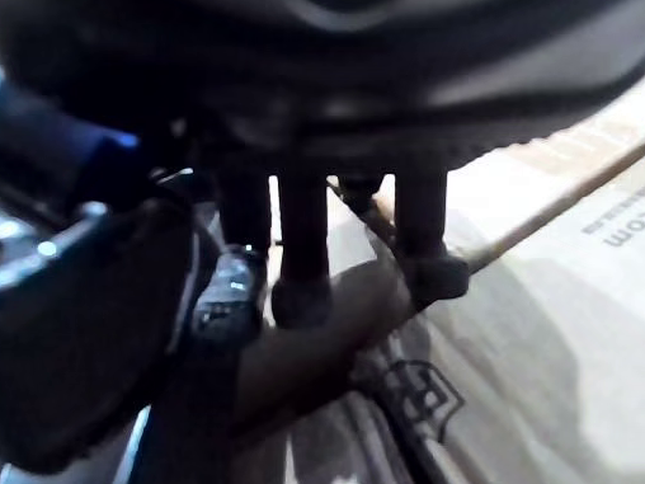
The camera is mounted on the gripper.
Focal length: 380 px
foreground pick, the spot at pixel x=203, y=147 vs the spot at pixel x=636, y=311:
the spot at pixel x=203, y=147
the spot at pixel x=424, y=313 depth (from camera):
11.7 cm
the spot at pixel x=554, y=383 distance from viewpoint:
9.5 cm
